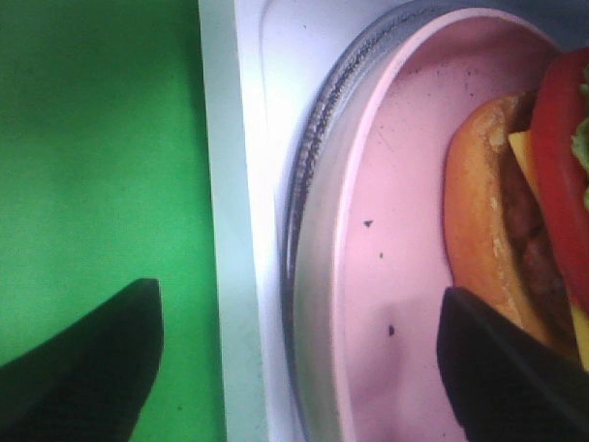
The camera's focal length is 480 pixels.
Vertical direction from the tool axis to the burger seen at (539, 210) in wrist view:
up
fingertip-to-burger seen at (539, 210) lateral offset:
6.9 centimetres to the right
